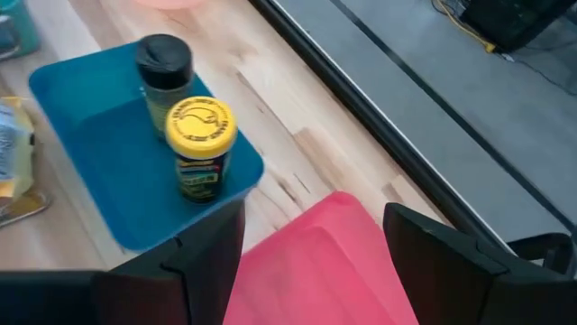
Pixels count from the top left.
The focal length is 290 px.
Q: in the picture, is the pink tray seen at column 317, row 278 down or up relative to the blue tray seen at column 85, row 87?
A: down
Q: Given a maximum jaw aperture of 60 millimetres, is the yellow-lidded jar narrow enough to be grasped between the jaws?
A: Yep
Q: If the pink tray seen at column 317, row 278 were slid to the yellow-lidded jar, which way would it move in the image, down or up?
A: up
